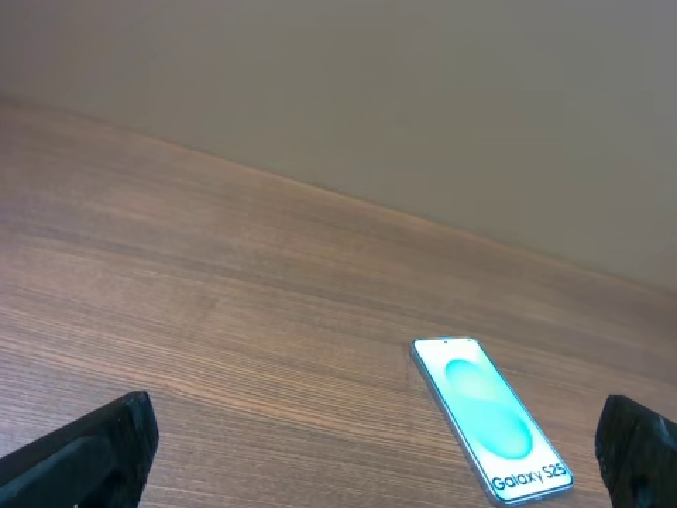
### Lateral shift needed to align the end effector with the phone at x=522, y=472?
Something like 0.095m to the right.

### In gripper-forward terms, how far away is the phone from the tips?
The phone is 0.143m ahead.

### how far up or down should you move the gripper, in its own frame, to line up on the phone?
Offset is 0.197m down.

